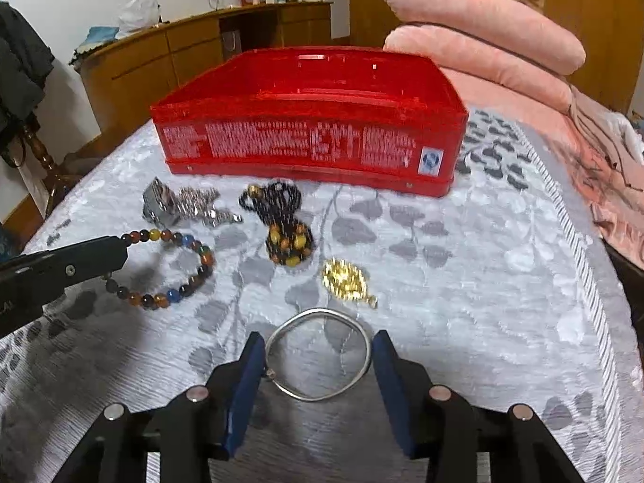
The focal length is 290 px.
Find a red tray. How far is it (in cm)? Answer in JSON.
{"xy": [377, 119], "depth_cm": 16.3}
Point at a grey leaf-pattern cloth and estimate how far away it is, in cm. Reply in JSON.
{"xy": [487, 288], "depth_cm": 15.0}
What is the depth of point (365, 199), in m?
0.200
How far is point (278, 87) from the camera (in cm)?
35.5
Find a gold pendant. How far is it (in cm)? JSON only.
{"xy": [342, 277], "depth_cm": 15.3}
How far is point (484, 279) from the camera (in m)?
0.154
